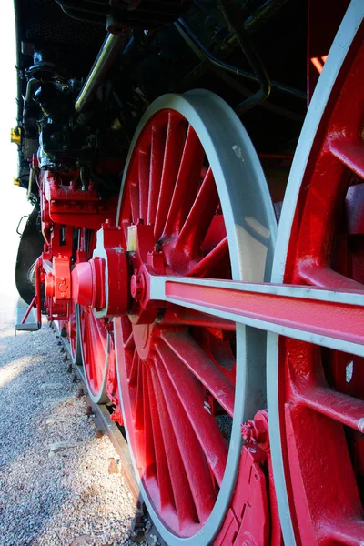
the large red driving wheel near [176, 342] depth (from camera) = 294 cm
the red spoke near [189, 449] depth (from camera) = 281 cm
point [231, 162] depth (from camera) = 236 cm
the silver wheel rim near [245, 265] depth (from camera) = 214 cm
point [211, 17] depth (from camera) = 258 cm
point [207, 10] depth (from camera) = 260 cm
